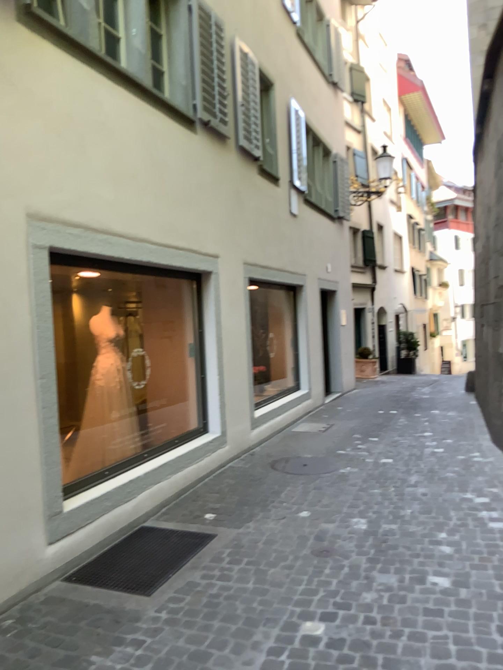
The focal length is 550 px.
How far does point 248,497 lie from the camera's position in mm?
4676

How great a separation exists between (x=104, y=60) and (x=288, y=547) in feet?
12.1

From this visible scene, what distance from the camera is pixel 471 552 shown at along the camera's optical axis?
134 inches

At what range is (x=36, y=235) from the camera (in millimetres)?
3381

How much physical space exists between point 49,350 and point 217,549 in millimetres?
1708

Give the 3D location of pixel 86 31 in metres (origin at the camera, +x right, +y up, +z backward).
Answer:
(-1.16, 2.10, -3.85)

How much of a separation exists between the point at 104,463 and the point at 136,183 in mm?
2220

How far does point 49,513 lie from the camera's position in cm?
339

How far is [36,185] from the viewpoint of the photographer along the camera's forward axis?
11.1 ft

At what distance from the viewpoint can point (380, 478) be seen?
4977 mm

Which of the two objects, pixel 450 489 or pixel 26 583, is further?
pixel 450 489

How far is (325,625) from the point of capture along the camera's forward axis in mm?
2711

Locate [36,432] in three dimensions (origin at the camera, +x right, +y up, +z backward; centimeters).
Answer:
(-129, -59, -331)

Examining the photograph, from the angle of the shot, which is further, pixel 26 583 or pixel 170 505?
pixel 170 505

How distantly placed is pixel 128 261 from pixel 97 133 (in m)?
0.96

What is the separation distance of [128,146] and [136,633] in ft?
11.1

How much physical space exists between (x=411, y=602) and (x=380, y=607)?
172mm

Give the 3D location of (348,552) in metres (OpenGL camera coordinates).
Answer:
(0.61, -1.40, -3.52)

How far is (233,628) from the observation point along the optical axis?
9.04ft

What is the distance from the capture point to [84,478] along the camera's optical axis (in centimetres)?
403
